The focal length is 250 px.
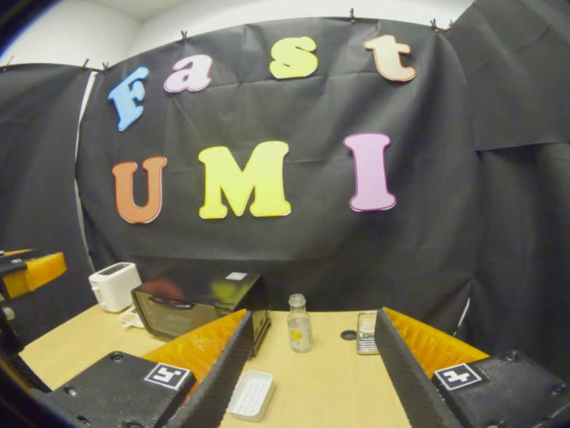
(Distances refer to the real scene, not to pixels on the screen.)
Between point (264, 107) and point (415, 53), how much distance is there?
646mm

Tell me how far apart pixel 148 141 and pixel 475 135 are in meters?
1.266

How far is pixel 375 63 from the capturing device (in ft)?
2.333

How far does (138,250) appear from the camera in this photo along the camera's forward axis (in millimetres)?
942

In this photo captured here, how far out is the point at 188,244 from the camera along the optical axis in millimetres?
913

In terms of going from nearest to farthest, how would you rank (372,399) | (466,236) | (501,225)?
(372,399) → (501,225) → (466,236)

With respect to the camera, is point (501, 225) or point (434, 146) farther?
point (434, 146)

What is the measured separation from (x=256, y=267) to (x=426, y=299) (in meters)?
0.640

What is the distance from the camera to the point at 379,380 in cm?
38.3

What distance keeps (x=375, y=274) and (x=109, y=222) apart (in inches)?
46.33

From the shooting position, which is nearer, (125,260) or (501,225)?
(501,225)

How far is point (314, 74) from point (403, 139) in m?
0.418

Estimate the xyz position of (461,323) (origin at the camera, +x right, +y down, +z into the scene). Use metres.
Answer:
(0.684, 0.493, 0.701)

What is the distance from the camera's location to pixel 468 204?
68.7cm

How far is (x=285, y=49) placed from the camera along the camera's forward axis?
0.772m

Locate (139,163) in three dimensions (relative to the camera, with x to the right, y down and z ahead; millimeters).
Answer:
(-621, -242, 897)

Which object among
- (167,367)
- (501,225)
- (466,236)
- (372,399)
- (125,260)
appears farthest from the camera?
(125,260)

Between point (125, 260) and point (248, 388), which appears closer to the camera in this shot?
point (248, 388)

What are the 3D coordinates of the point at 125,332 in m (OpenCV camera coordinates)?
(-0.540, 0.427, 0.597)

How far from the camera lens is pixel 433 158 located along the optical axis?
711 mm

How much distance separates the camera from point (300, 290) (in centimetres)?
84.5

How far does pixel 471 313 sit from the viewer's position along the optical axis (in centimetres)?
65.9

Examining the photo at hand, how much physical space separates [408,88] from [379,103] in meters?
0.139
